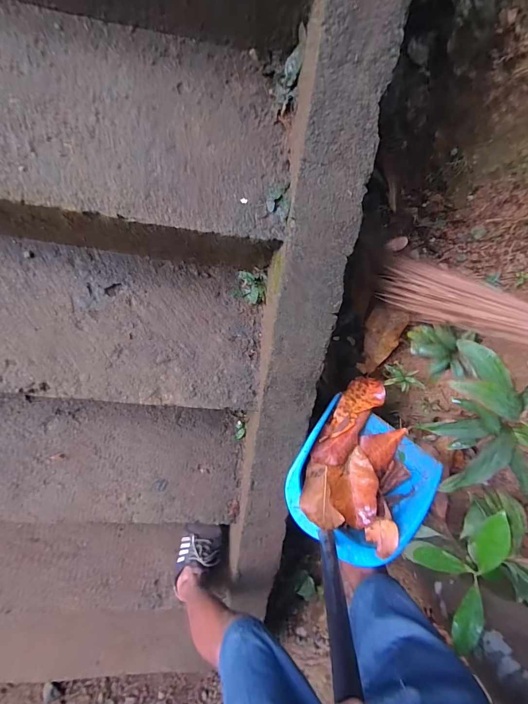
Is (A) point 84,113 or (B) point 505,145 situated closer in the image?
(A) point 84,113

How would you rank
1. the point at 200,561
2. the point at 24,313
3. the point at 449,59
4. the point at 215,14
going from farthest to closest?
the point at 200,561
the point at 449,59
the point at 24,313
the point at 215,14

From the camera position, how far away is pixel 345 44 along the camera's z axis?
450 millimetres

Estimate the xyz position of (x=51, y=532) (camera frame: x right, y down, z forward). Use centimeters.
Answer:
(-57.4, 48.7, 93.6)

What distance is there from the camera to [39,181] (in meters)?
0.513

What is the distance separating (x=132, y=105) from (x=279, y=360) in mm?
473

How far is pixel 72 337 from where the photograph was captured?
661 millimetres

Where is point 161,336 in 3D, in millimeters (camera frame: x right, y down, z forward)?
(-204, -31, 693)

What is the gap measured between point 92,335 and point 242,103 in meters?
0.487

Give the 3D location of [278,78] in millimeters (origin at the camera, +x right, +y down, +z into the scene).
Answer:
(24, -445, 564)

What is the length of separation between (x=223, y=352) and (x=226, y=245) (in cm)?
21.5

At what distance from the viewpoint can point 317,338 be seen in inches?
24.81

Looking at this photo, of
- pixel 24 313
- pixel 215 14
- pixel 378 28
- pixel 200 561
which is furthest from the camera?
pixel 200 561

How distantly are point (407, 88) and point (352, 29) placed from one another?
467 millimetres

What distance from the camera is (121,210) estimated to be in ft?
1.739

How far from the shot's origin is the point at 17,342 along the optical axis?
64.3 cm

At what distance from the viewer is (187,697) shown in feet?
4.225

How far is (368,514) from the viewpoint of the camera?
0.686 meters

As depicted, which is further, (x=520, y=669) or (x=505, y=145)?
(x=505, y=145)

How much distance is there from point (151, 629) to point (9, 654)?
1.356ft

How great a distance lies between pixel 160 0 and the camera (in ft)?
1.650

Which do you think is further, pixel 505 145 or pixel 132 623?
pixel 132 623

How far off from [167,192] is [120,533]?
0.909 m
